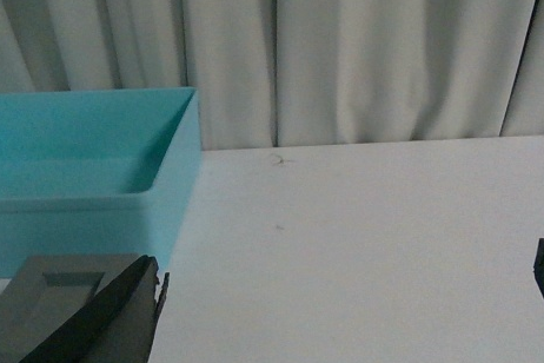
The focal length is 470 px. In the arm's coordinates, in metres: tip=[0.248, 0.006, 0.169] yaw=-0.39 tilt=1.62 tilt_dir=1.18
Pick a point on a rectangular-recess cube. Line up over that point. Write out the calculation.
Rectangular-recess cube: at (48, 308)
Spot straight below the gripper: below the image
Gap right in the image: about -0.193 m
Gap up in the image: about 0.172 m
Image right, in the arm's axes = (cos(yaw), sin(yaw)) = (cos(-0.39), sin(-0.39)) = (0.925, -0.380)
Image up, in the arm's axes = (-sin(yaw), cos(yaw)) = (0.380, 0.925)
Move = gap right * image right + gap up * image up = -0.193 * (0.925, -0.380) + 0.172 * (0.380, 0.925) = (-0.113, 0.232) m
Goal = tip + move = (0.248, 0.006) + (-0.113, 0.232) = (0.135, 0.238) m
Length of the move = sqrt((-0.113)^2 + 0.232^2) = 0.258 m
Lined up before moving (within 0.02 m)? 0.258 >= 0.02, so no
